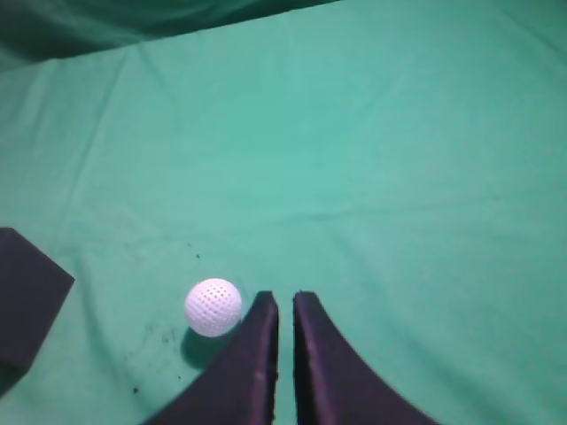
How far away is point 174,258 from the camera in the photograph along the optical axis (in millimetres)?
365

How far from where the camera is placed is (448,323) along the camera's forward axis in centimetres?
28.7

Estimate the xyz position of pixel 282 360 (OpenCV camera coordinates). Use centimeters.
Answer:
(-0.2, 11.0, 29.3)

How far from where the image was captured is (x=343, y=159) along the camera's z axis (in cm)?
39.8

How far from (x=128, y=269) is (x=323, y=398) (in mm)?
330

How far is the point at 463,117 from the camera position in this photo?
400 mm

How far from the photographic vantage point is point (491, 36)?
1.525 feet

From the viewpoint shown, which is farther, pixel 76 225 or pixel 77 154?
pixel 77 154

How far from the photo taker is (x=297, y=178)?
1.295 feet

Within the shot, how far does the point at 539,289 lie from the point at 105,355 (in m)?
0.31

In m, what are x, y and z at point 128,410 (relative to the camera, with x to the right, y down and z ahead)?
(-0.104, 0.143, 0.293)

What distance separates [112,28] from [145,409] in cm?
55.0

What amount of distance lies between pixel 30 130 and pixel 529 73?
1.844 feet

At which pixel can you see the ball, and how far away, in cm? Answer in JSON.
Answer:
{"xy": [213, 306], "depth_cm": 29.0}

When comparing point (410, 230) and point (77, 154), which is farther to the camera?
point (77, 154)

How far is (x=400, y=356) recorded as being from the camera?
0.28 meters

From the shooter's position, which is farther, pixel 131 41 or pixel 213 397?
pixel 131 41

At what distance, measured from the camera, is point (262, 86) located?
1.629ft
